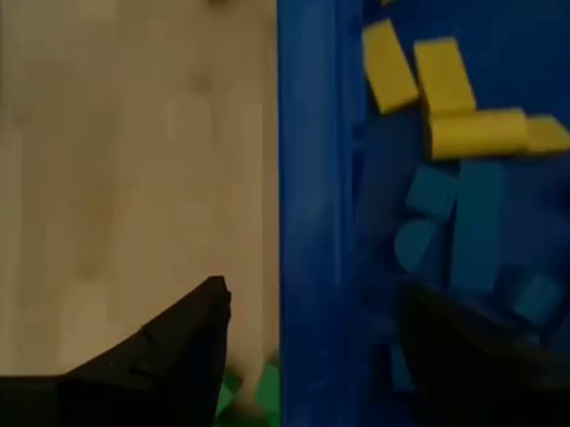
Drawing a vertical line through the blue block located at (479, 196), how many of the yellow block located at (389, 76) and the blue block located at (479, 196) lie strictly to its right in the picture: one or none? none
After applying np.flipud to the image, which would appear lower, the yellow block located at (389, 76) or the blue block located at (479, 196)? the yellow block
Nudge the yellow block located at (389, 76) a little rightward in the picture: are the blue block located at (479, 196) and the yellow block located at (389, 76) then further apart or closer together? closer together
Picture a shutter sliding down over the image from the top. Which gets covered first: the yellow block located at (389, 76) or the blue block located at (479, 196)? the yellow block
